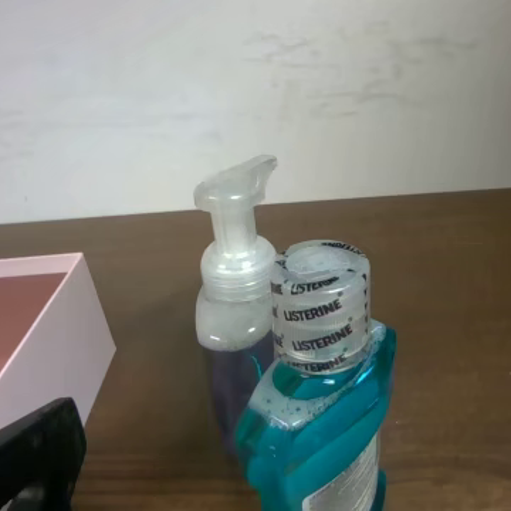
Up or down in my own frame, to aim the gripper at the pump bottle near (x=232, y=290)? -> For pointing at the pump bottle near (x=232, y=290), the required vertical shift in the gripper's frame is down.
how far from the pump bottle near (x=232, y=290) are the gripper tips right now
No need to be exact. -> The distance separating the pump bottle near (x=232, y=290) from the fingertips is 15cm.
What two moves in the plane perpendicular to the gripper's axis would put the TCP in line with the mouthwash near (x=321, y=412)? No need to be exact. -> In the tool frame, pointing the fingers straight at the mouthwash near (x=321, y=412) calls for a shift of 1cm right and 3cm down.
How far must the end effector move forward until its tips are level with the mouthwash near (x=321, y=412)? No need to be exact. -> The forward offset of the mouthwash near (x=321, y=412) from the gripper's fingertips along the tool axis is 4cm.
